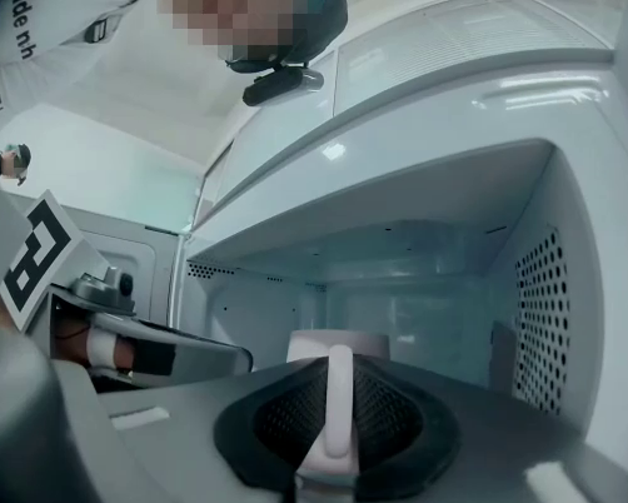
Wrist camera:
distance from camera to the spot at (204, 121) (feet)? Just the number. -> 8.5
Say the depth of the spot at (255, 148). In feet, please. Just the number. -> 4.0
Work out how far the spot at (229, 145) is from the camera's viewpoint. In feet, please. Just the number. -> 6.6
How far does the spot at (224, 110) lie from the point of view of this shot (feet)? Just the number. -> 8.9
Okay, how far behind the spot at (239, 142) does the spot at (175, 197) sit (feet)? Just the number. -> 2.1
